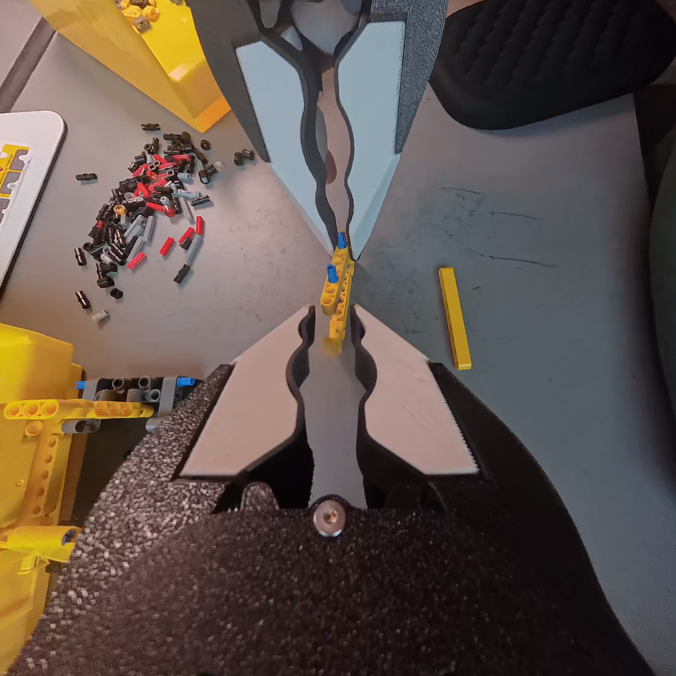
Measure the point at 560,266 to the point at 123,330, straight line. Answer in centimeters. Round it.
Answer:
About 32 centimeters.
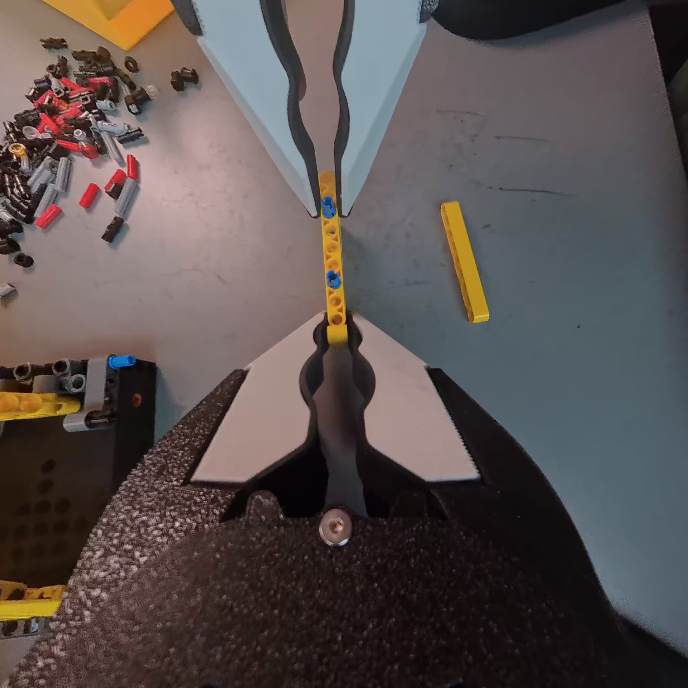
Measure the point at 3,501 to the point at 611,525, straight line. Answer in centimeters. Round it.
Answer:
About 26 centimeters.
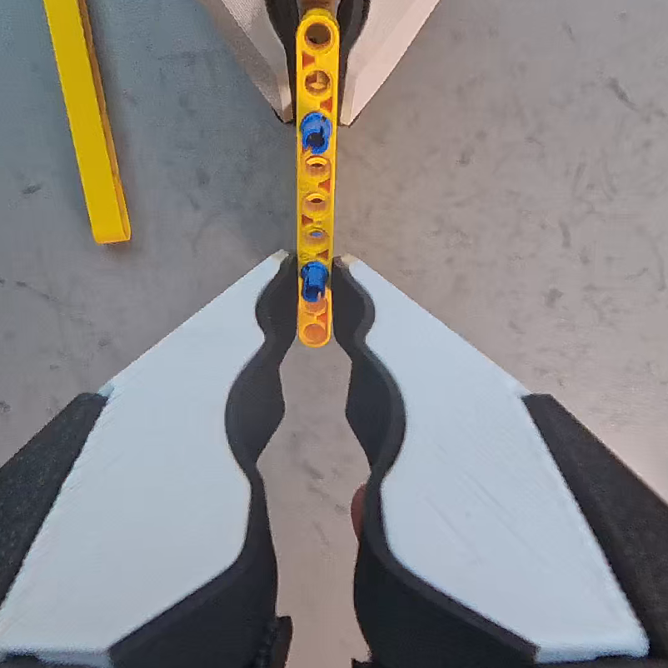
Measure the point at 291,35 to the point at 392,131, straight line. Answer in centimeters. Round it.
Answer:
About 5 centimeters.
